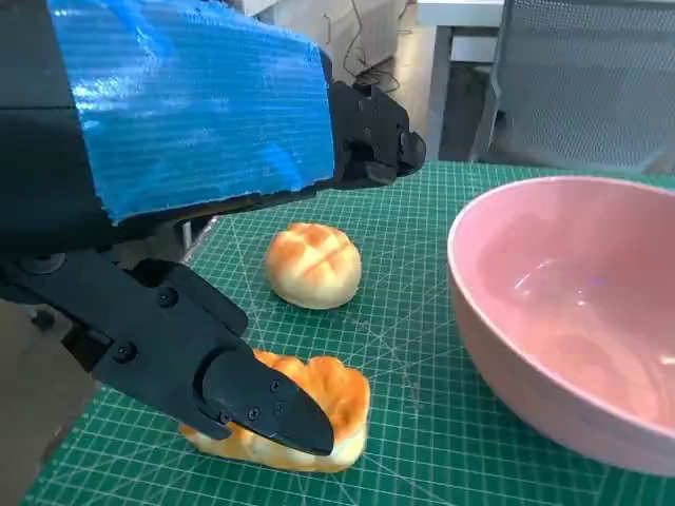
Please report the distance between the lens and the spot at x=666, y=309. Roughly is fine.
28 cm
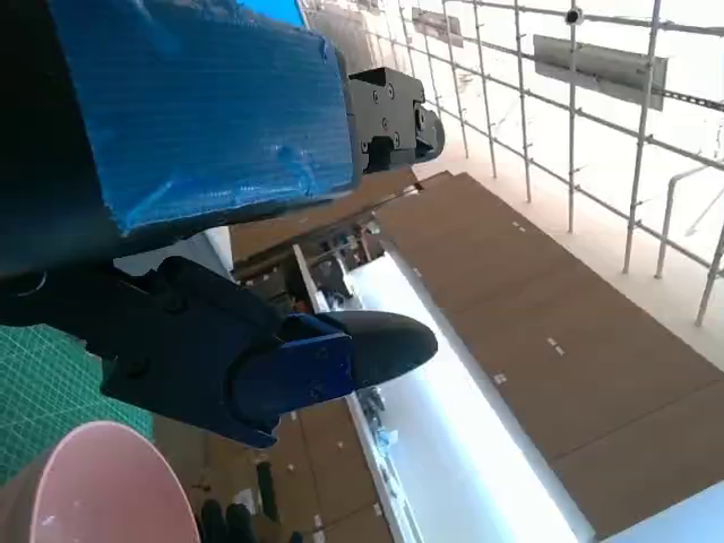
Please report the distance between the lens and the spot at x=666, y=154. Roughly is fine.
269 cm
